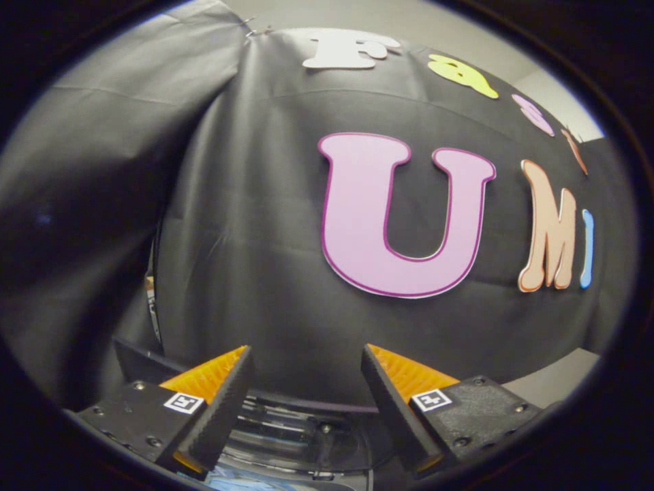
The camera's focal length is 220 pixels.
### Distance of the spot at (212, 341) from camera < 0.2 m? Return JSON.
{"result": false}

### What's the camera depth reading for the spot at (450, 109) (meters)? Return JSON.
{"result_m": 0.314}

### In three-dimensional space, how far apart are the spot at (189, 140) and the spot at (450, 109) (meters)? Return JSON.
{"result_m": 0.513}

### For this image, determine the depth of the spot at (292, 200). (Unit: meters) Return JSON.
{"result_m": 0.328}

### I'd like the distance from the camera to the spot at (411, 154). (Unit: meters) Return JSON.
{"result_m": 0.314}

